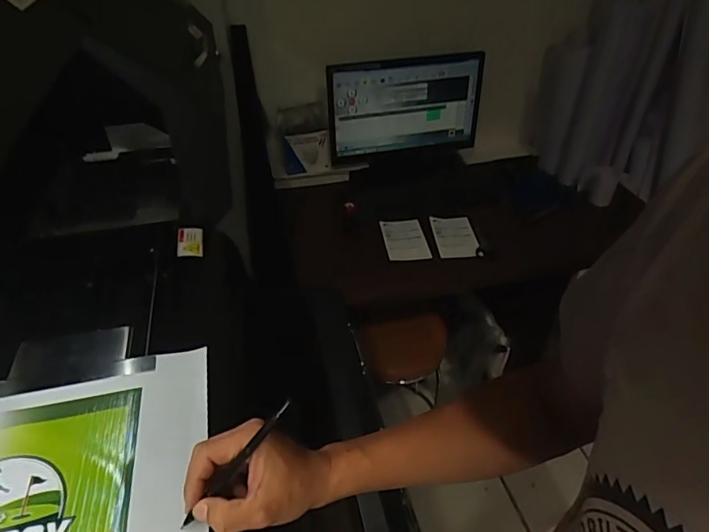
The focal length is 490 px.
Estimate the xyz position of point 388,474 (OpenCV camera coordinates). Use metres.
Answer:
(0.032, 0.195, 0.458)

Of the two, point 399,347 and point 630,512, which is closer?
point 630,512

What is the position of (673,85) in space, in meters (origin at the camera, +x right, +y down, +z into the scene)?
(1.042, -0.590, 1.593)

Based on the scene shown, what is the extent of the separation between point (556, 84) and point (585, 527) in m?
1.57

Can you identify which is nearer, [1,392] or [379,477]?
[379,477]

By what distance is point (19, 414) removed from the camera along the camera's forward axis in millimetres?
492

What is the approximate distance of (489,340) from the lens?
165.1 centimetres

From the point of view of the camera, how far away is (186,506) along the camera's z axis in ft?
1.34

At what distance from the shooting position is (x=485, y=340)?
165.2 centimetres

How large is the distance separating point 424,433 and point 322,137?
1033 millimetres

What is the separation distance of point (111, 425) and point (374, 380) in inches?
33.15

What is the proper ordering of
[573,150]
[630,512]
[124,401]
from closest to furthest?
[630,512], [124,401], [573,150]

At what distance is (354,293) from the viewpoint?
109.7 cm

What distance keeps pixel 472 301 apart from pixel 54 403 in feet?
4.41

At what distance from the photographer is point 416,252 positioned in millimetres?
1207

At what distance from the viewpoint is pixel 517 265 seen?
1243 millimetres

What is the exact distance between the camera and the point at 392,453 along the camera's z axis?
0.46m

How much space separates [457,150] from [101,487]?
4.261 feet

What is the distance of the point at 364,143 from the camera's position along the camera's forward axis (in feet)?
4.54

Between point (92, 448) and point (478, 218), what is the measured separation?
3.525ft

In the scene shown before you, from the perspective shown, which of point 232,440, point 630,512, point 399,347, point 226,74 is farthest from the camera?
point 399,347

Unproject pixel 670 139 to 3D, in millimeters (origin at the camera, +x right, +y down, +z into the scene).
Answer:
(1035, -416, 1600)
